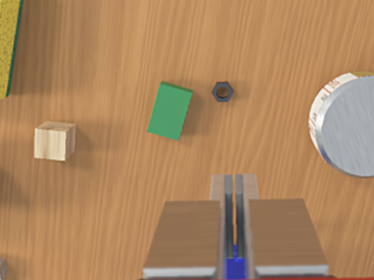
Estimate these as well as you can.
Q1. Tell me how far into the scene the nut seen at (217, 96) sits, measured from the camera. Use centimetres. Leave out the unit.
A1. 37.2

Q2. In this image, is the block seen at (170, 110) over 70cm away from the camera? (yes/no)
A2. No.

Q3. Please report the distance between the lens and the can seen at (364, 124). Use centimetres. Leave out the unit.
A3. 34.2

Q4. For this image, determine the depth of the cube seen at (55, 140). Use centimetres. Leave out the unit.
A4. 37.7

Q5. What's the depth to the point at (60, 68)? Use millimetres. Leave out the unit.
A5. 385

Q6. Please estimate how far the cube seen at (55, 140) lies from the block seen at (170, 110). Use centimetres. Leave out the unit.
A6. 9.6

